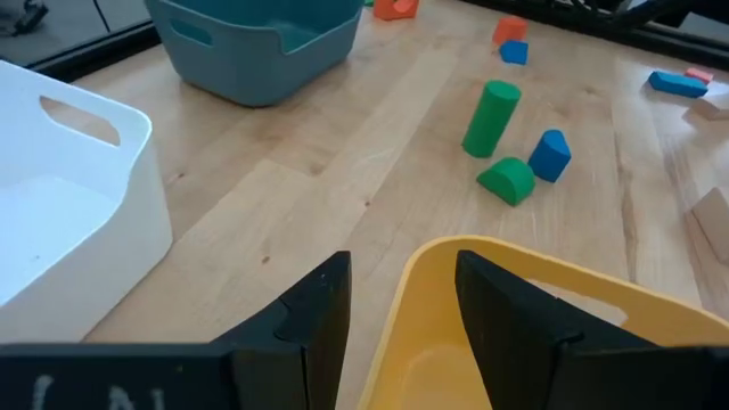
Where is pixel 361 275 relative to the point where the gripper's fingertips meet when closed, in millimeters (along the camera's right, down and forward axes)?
(-14, 22, 117)

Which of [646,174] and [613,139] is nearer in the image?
[646,174]

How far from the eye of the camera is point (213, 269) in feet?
0.713

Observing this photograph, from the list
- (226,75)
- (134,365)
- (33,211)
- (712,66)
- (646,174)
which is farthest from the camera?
(712,66)

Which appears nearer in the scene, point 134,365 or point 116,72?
point 134,365

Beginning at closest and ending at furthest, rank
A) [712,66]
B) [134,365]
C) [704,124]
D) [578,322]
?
[134,365], [578,322], [704,124], [712,66]

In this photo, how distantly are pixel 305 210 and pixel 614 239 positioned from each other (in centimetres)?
23.1

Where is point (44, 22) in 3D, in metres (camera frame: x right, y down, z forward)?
(-1.864, -1.078, 2.116)

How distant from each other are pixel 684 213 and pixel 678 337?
0.216 metres

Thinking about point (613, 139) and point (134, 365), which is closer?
point (134, 365)

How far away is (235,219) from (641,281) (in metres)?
0.280

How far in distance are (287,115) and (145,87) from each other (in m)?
0.136

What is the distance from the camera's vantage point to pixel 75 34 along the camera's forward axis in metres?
2.065

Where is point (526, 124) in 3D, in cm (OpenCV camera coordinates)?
(16.3, -8.6, 37.6)

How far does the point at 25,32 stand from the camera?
2.005m

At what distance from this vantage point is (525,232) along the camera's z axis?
27.0 centimetres

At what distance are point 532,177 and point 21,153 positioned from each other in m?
0.355

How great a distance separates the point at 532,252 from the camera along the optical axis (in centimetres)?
15.2

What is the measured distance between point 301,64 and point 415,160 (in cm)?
13.5

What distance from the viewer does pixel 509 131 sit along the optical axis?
0.364 meters

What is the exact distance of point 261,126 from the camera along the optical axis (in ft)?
1.044

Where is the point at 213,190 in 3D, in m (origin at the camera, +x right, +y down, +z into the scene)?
(-0.109, -0.013, 0.260)

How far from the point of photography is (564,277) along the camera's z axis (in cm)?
15.2

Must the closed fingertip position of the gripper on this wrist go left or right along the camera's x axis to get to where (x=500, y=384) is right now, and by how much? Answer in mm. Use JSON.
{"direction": "right", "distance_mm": 18}

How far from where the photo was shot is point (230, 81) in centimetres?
31.0

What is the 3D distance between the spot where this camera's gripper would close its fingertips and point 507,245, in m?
0.064

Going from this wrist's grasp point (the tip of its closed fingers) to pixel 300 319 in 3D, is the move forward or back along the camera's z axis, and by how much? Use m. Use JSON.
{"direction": "back", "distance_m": 0.044}
